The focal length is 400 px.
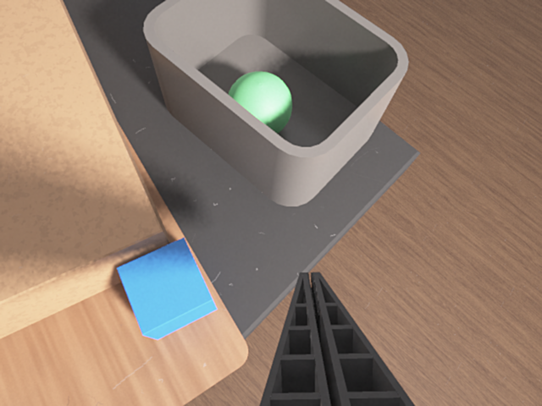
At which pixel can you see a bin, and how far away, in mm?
(291, 49), 275 mm

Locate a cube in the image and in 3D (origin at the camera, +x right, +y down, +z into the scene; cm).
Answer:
(166, 289), at (-4.9, 4.0, 18.5)

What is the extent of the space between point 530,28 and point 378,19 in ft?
1.990

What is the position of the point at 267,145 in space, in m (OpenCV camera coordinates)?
(-0.002, -0.028, 0.192)

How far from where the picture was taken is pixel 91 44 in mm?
280

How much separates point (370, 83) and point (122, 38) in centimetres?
17.7

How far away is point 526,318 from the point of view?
1119 millimetres

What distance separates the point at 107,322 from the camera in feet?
0.688

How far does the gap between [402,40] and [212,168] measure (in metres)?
1.470

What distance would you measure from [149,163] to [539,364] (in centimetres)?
124.0

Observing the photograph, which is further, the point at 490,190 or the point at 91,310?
the point at 490,190

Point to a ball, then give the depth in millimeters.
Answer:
(264, 98), 222 millimeters

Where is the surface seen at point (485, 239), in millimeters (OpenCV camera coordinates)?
(650, 111, 1202)

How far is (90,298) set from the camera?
21.4cm

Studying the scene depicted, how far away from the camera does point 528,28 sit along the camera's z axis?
155.2cm

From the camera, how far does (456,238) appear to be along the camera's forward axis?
3.931ft

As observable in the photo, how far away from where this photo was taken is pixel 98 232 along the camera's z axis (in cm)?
18.1

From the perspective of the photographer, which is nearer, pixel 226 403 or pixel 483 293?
pixel 226 403

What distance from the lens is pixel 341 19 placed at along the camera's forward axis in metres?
0.226

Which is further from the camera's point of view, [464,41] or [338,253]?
[464,41]
